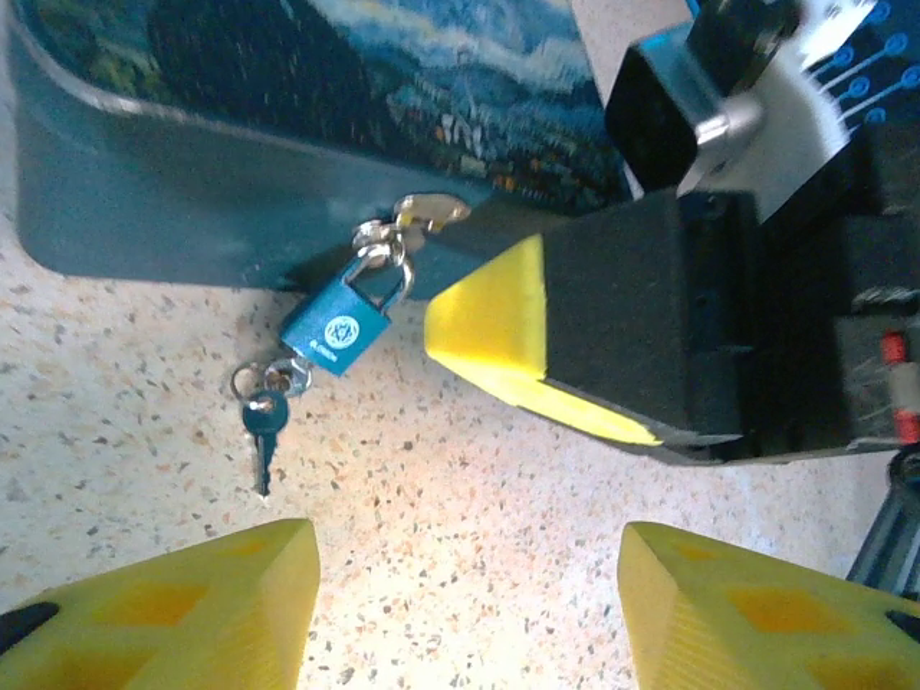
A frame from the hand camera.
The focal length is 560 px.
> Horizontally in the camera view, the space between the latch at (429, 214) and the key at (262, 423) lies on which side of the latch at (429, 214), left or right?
Left.
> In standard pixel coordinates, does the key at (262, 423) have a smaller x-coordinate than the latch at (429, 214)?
Yes.
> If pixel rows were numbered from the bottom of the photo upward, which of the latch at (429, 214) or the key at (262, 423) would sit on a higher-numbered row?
The latch.
